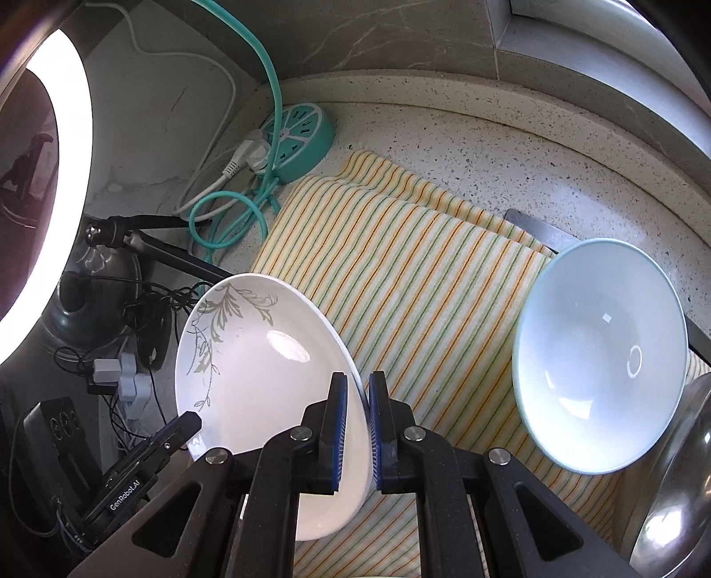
**The cloth @ (422,284) nearer to the lens than the teal power hub @ (301,137)? True or false?**
true

**Which one is more distant from the lens: the spot at pixel (213,399) or the spot at pixel (345,412)? Reply in plain English.**
Checking the spot at pixel (213,399) against the spot at pixel (345,412), the farther from the camera turns out to be the spot at pixel (213,399).

**For this image, is the camera closer to the spot at pixel (453,108) or not, when compared with the spot at pixel (558,173)? True or false?**
false

**camera distance: the spot at pixel (407,428) less than the spot at pixel (365,363)? True or false?**
true

